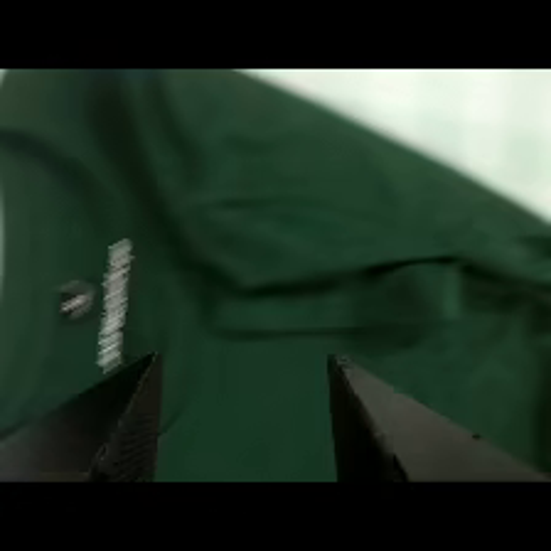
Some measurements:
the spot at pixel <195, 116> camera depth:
11.4 inches.
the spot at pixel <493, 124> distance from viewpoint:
15.2 inches.
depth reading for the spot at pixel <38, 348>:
10.4 inches.
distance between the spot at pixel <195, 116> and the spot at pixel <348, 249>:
4.4 inches.
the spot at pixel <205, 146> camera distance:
11.6 inches.
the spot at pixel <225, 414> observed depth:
12.2 inches.
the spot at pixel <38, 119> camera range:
10.0 inches.
